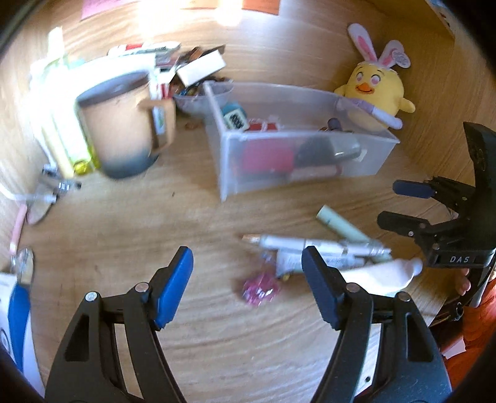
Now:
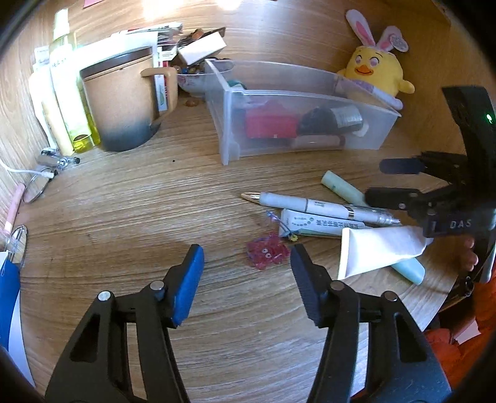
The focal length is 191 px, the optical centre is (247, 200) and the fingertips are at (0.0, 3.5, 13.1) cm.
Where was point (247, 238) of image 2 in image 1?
[242, 277]
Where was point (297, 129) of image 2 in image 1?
[294, 162]
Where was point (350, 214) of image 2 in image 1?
[343, 250]
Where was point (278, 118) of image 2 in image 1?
[275, 156]
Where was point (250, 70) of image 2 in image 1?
[249, 91]
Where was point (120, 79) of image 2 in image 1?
[118, 110]
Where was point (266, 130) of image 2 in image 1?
[263, 167]
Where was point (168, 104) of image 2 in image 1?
[167, 137]
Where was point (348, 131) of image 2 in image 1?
[345, 160]
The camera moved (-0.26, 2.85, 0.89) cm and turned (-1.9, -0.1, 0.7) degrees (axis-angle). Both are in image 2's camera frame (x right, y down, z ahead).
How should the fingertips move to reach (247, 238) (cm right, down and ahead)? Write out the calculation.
Match in image 1: (242, 277)
Lens distortion: too large to triangulate
Depth ≈ 13.8 cm
Right of the camera = (x − centre x) × depth ÷ focal length = (247 − 247) × 13.8 ÷ 191 = 0.0 cm
Down from the camera = (y − centre y) × depth ÷ focal length = (238 − 200) × 13.8 ÷ 191 = 2.7 cm
Offset = (right, down, depth) − fingertips = (0.0, 2.7, 13.8) − (0.0, 3.5, 13.1) = (0.0, -0.8, 0.7) cm
Between the fingers? maybe
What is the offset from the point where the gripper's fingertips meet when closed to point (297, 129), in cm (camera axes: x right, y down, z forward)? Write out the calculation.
Match in image 1: (294, 162)
Lens distortion: too large to triangulate
Depth ≈ 18.0 cm
Right of the camera ≈ 5.0 cm
Down from the camera ≈ -7.2 cm
Offset = (right, down, depth) − fingertips = (5.0, -7.2, 18.0) − (0.0, 3.5, 13.1) = (5.0, -10.7, 4.9) cm
Between the fingers? no
